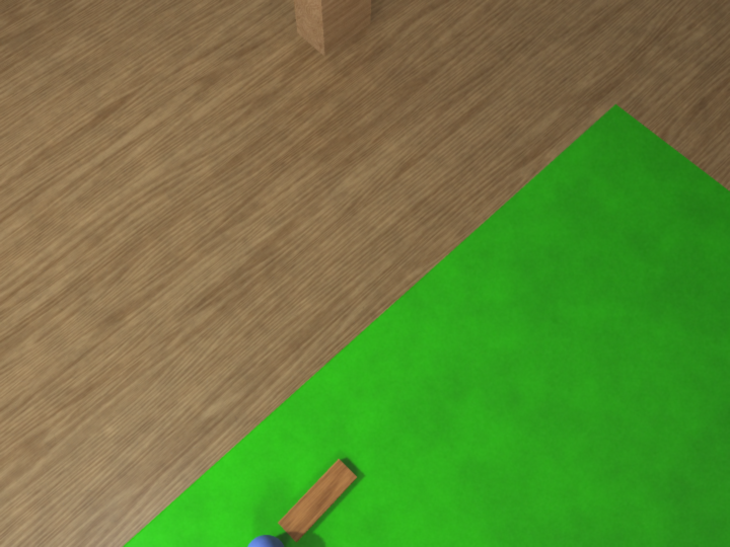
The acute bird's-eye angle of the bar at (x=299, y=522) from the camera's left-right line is 46 degrees.
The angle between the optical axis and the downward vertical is 23 degrees.
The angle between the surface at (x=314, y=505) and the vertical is 90 degrees.
